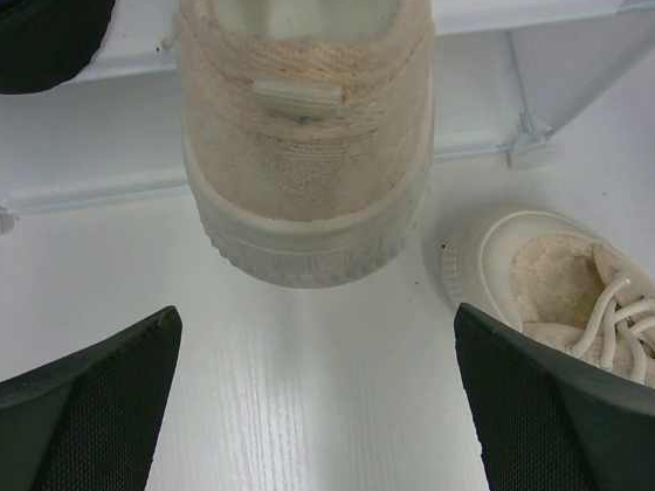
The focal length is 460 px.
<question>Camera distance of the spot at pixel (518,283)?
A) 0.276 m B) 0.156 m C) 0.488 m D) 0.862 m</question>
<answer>A)</answer>
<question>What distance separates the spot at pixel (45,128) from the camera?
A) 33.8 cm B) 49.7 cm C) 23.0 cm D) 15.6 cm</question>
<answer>A)</answer>
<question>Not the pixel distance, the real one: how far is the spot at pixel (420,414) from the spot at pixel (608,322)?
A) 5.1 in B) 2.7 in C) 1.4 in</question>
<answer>A)</answer>
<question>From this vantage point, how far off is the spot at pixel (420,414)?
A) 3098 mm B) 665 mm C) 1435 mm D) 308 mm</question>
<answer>D)</answer>
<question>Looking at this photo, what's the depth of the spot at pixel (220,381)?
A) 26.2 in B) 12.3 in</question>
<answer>B)</answer>
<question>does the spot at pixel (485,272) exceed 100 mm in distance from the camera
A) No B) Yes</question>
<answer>B)</answer>
